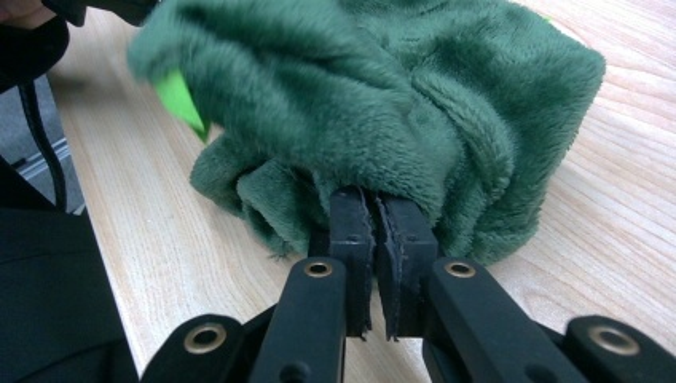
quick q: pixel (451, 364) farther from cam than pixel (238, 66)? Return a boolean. False
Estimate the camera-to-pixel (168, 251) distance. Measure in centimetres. 15.8 centimeters
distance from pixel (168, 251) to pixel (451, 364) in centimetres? 13.7 centimeters
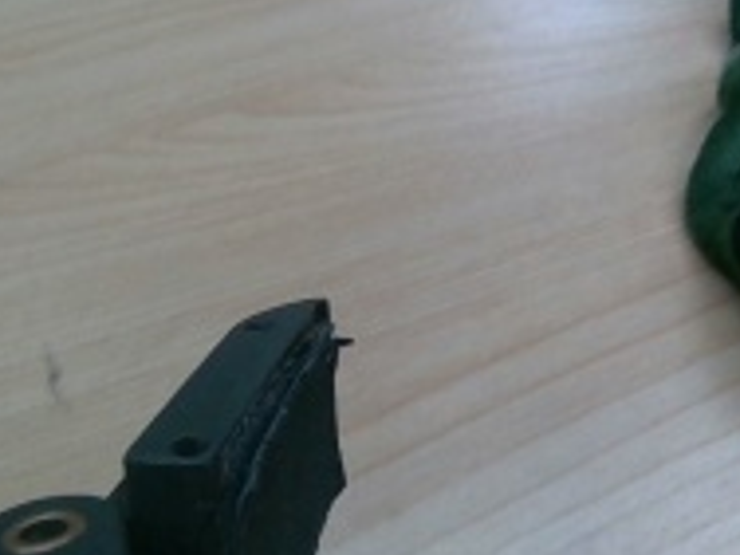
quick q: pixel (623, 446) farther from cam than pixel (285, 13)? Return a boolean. False
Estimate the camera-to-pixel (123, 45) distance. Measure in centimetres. 26.4 centimeters
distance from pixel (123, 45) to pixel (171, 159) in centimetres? 5.0 centimeters
